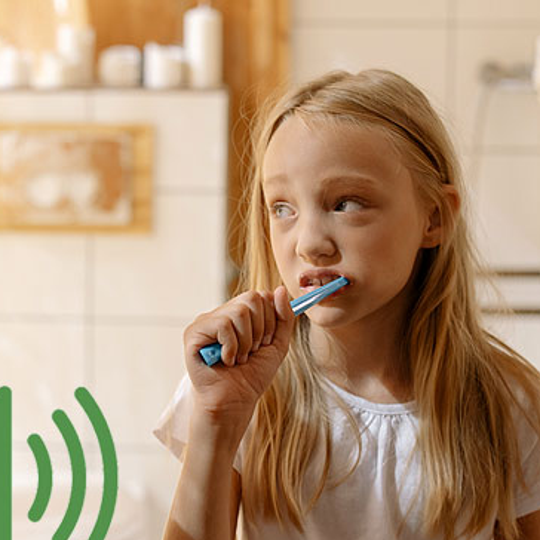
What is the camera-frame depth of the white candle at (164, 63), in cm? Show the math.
Edge pixels: (164, 44), (164, 89)
True size across the line of sight ≈ 7.0 cm
Apparent size = 89 − 44 = 45 px
Focal length ≈ 1110 px
Depth = focal length × true size ÷ apparent size = 1110 × 7.0 ÷ 45 = 172.7 cm
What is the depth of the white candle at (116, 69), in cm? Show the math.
Edge pixels: (97, 66), (142, 66)
True size across the line of sight ≈ 7.2 cm
Apparent size = 142 − 97 = 45 px
Depth = focal length × true size ÷ apparent size = 1110 × 7.2 ÷ 45 = 177.6 cm
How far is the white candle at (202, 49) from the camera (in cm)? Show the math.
Edge pixels: (202, 0), (202, 89)
True size across the line of sight ≈ 14.2 cm
Apparent size = 89 − 0 = 89 px
Depth = focal length × true size ÷ apparent size = 1110 × 14.2 ÷ 89 = 177.1 cm
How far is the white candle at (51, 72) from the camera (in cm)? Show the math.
Edge pixels: (31, 70), (66, 70)
True size across the line of sight ≈ 5.6 cm
Apparent size = 66 − 31 = 35 px
Depth = focal length × true size ÷ apparent size = 1110 × 5.6 ÷ 35 = 177.6 cm
